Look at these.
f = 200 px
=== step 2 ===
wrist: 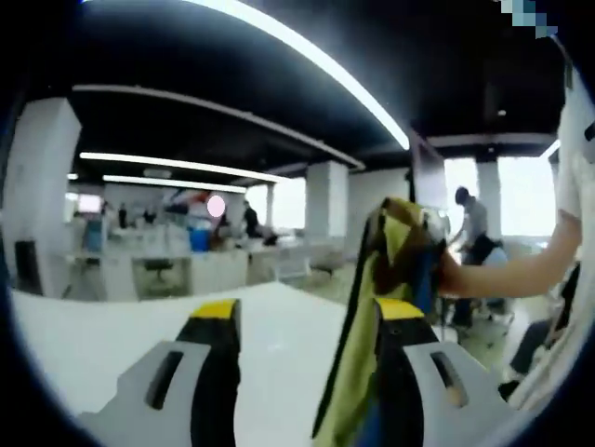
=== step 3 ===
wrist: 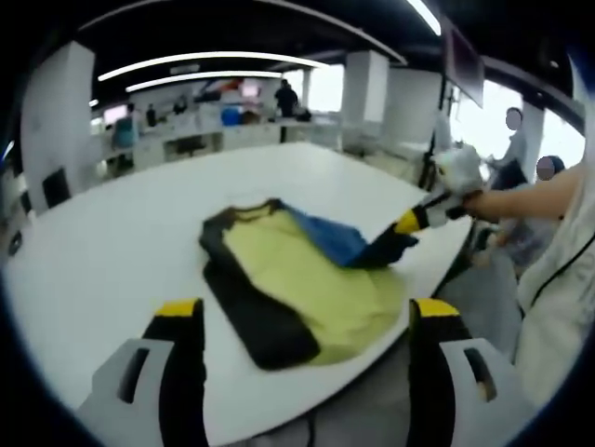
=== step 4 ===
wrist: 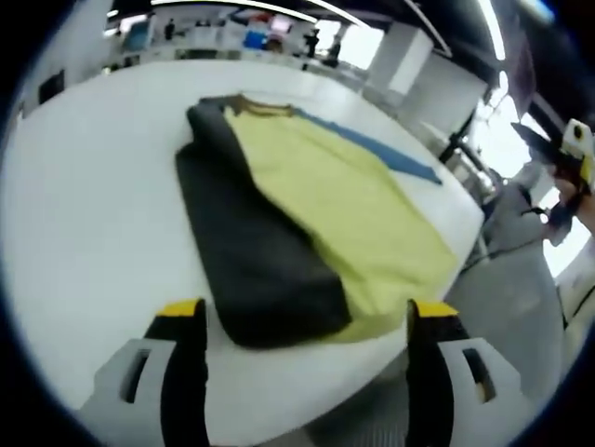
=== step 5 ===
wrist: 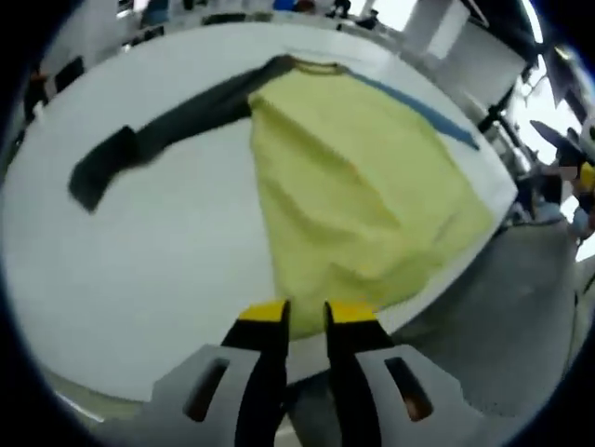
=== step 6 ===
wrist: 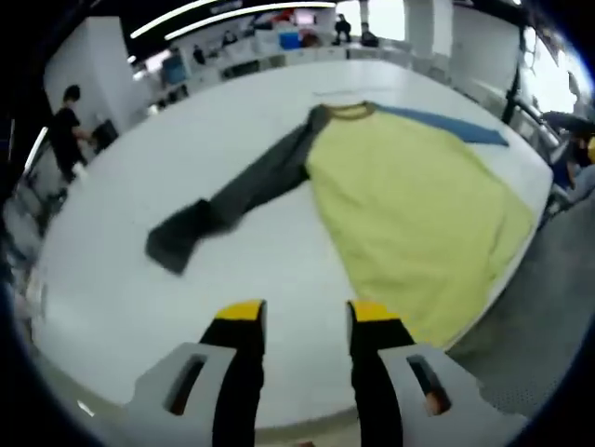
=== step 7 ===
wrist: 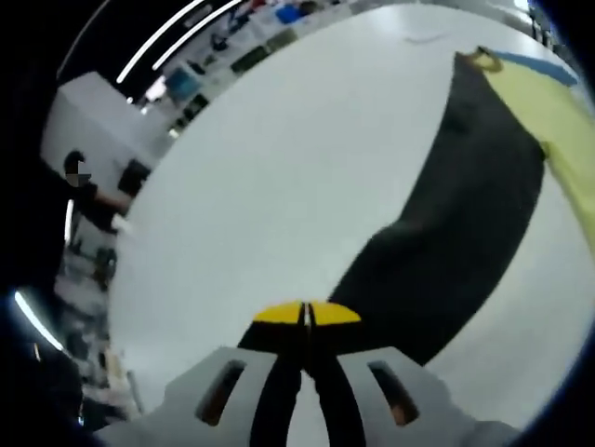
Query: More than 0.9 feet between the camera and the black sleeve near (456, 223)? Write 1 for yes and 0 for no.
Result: 0
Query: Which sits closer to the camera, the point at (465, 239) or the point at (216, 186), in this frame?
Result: point at (465, 239)
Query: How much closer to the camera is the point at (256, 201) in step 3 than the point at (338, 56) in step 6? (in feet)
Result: 4.1
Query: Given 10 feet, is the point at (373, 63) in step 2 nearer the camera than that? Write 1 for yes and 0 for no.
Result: 1
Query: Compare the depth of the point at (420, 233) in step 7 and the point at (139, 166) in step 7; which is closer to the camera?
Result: point at (420, 233) in step 7
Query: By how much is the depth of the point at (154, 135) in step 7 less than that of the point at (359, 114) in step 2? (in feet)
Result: 4.4
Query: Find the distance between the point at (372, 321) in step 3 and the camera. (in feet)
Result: 0.9
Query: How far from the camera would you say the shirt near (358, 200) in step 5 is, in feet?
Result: 0.6
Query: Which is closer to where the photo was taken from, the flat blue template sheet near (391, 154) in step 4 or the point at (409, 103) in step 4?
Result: flat blue template sheet near (391, 154) in step 4
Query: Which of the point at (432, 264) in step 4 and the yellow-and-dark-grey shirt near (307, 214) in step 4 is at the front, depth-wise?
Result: yellow-and-dark-grey shirt near (307, 214) in step 4
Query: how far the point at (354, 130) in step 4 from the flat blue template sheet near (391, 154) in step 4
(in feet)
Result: 0.4
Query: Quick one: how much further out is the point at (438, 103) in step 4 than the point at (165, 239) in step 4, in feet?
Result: 11.1
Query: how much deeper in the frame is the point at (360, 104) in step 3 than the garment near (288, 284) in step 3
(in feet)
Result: 11.8
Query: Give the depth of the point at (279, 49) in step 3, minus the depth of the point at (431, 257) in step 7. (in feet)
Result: 13.0
